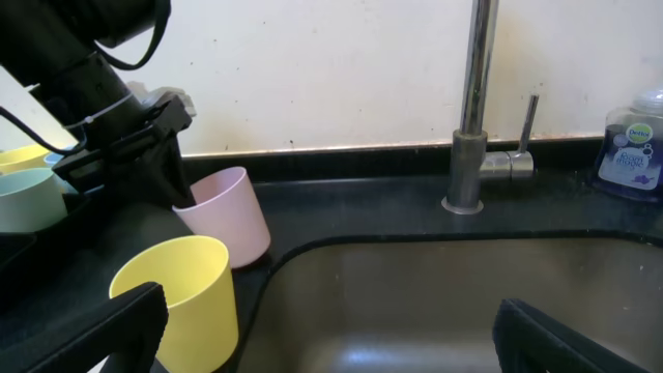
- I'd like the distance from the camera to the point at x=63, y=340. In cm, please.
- 6.5 centimetres.
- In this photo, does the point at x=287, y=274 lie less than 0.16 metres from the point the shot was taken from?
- No.
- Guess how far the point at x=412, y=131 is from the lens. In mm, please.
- 481 millimetres.
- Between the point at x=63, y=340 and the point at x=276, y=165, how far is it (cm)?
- 44.3 centimetres.
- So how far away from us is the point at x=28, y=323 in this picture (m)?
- 0.312 metres.
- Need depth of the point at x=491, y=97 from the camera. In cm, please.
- 46.3 centimetres.
